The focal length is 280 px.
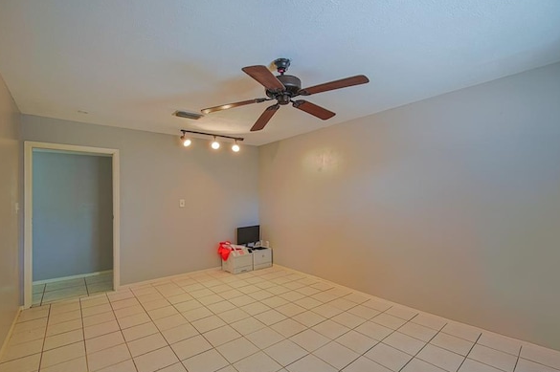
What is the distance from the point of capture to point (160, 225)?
431 centimetres

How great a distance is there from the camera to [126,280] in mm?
3959

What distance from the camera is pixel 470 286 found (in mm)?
2760

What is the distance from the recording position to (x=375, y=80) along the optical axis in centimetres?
258

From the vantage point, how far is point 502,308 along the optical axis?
2581mm

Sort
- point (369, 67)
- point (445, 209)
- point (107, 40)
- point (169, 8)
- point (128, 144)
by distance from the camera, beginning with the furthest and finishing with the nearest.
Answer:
point (128, 144)
point (445, 209)
point (369, 67)
point (107, 40)
point (169, 8)

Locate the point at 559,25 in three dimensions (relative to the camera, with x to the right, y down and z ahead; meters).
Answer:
(1.78, -1.02, 1.86)

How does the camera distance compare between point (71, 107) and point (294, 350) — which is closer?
point (294, 350)

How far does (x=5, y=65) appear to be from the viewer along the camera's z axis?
213 cm

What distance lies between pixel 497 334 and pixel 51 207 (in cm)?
611

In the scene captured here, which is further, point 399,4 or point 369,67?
point 369,67

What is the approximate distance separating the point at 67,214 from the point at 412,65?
17.6 feet

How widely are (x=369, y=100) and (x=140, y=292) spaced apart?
389 cm

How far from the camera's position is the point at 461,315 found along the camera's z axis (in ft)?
9.24

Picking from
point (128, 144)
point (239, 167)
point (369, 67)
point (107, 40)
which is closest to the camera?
point (107, 40)

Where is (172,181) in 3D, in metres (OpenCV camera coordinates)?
(-1.76, -0.08, 4.45)

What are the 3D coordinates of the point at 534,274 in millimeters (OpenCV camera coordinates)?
(2175, 765, 2429)

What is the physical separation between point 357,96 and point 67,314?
4071mm

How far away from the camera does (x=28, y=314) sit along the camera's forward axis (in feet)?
9.97

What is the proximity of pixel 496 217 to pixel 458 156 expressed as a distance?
670mm

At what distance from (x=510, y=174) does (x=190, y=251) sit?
4.31 m

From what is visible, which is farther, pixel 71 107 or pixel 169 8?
pixel 71 107

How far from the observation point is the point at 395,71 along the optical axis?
7.88 ft
